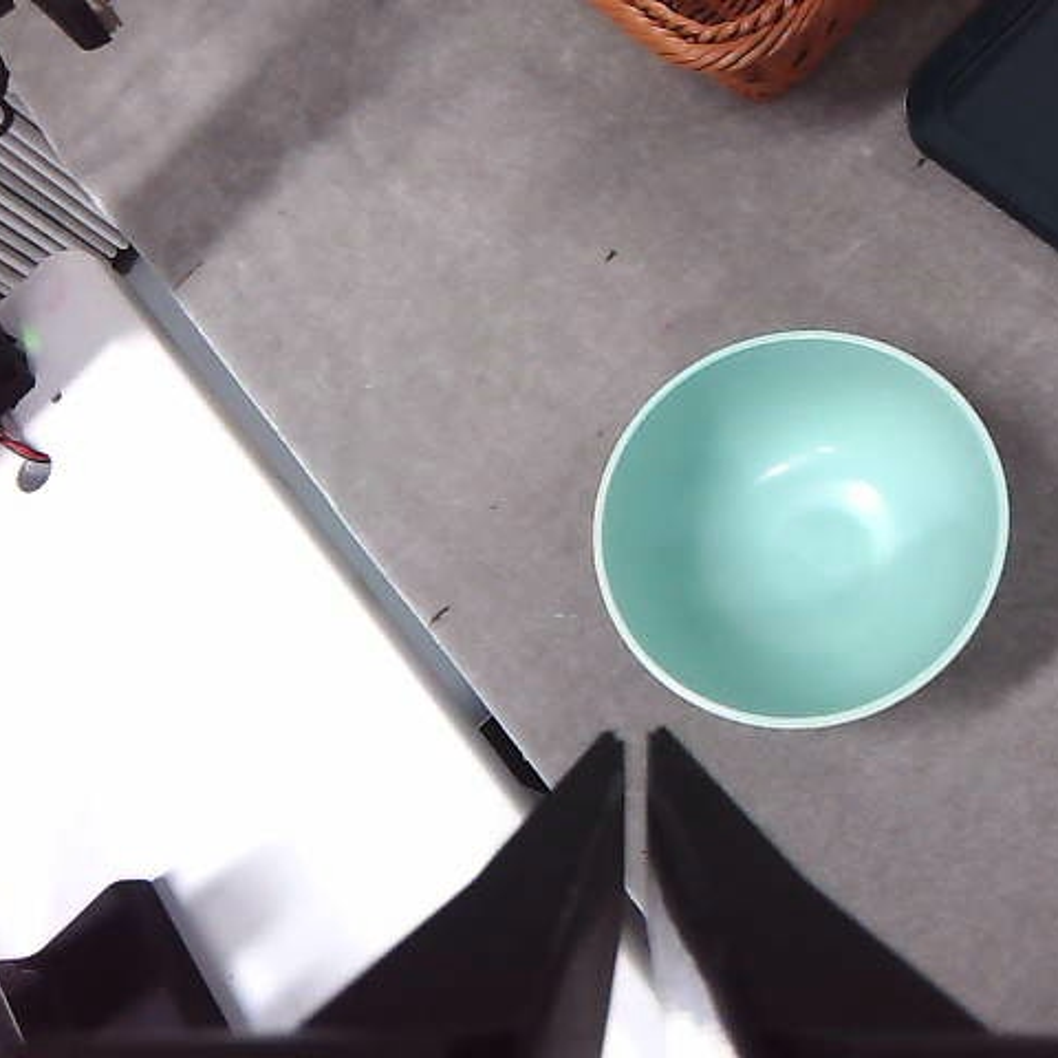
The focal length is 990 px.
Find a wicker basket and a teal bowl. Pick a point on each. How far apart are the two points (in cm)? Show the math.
Wicker basket: at (757, 45), depth ≈ 33.3 cm
Teal bowl: at (801, 519), depth ≈ 34.0 cm
Offset across the image ≈ 15.9 cm
Depth offset = 34.0 - 33.3 = 0.7 cm
Straight-line distance = sqrt(offset across the image^2 + depth offset^2) = sqrt(15.9^2 + 0.7^2) = 15.9 cm
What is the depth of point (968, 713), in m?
0.311
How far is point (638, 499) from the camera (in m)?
0.320
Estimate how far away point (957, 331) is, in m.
0.347
